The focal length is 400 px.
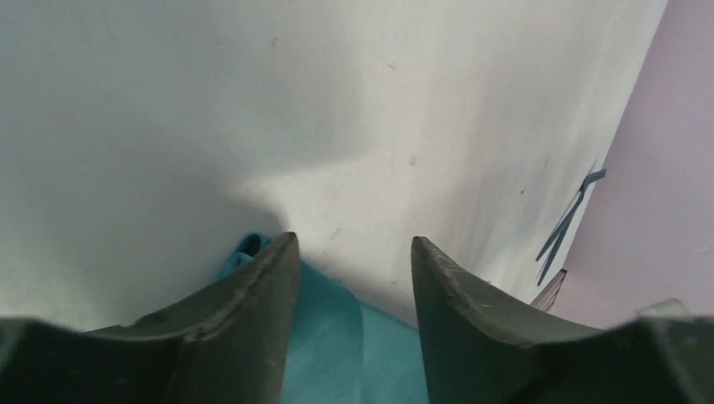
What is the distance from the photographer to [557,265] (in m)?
0.676

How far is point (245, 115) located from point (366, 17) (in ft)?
0.185

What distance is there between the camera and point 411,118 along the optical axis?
18.3 centimetres

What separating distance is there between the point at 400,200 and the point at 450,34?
8.1 centimetres

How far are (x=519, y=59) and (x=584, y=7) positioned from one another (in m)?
0.102

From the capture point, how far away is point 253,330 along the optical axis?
0.089m

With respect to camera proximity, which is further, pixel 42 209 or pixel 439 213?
pixel 439 213

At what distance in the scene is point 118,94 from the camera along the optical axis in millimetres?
91

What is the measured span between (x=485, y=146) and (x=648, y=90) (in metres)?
0.510

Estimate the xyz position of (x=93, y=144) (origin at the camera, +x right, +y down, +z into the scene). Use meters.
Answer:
(-0.060, -0.013, 0.091)

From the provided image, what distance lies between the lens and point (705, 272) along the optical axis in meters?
0.619

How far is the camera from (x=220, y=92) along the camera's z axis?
0.109 metres

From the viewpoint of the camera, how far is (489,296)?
8.8 cm

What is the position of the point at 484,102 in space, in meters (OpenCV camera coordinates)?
(0.074, -0.058, 0.233)

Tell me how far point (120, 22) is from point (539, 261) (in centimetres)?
56.1

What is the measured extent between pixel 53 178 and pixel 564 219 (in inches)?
23.35

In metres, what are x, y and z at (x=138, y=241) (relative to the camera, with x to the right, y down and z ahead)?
(-0.059, 0.011, 0.108)

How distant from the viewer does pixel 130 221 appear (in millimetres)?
105

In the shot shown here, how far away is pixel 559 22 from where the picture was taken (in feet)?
0.888

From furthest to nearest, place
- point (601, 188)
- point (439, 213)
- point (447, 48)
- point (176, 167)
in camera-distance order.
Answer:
point (601, 188)
point (439, 213)
point (447, 48)
point (176, 167)

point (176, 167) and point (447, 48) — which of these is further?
point (447, 48)

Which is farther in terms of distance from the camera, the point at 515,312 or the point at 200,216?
the point at 200,216

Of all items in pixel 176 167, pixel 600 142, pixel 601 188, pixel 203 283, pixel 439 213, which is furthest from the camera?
pixel 601 188
